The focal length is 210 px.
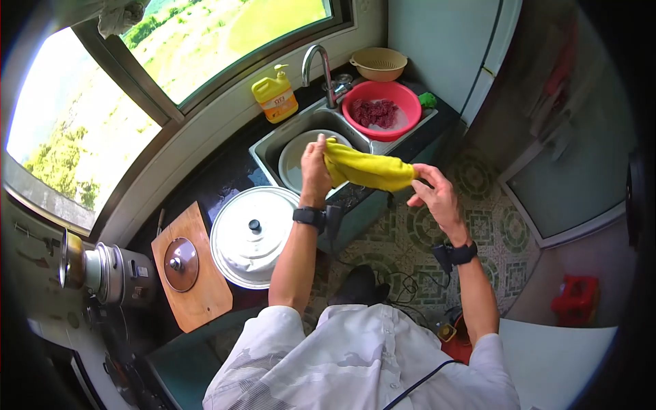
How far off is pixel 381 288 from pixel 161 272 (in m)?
1.249

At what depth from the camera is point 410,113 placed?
80.5 centimetres

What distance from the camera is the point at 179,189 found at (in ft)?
2.578

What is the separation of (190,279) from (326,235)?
2.023 ft

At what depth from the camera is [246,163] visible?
839 mm

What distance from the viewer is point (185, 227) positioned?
73.4cm

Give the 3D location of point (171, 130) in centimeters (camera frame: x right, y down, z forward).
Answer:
(-60.3, -27.4, 63.5)

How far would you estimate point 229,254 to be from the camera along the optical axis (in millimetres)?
545

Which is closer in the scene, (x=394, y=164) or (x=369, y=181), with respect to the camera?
(x=394, y=164)

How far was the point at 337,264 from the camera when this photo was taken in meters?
1.394

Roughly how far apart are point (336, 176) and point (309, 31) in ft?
2.174

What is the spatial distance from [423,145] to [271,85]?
64.6 centimetres

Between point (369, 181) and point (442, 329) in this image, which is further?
point (442, 329)

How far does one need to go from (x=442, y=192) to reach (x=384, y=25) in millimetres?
1006

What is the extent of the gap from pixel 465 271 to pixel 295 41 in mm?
921

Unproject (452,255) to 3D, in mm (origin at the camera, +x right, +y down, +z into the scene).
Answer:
(252, 109, 344)

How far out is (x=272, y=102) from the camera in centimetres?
74.9

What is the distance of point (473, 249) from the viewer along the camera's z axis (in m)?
0.309

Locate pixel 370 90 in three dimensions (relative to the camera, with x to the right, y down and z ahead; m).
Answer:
(0.206, -0.486, 0.822)

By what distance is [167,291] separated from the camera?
641 millimetres

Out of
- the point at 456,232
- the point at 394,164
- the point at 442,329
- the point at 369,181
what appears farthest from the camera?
the point at 442,329

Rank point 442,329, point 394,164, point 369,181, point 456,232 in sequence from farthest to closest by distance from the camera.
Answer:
point 442,329 → point 369,181 → point 394,164 → point 456,232
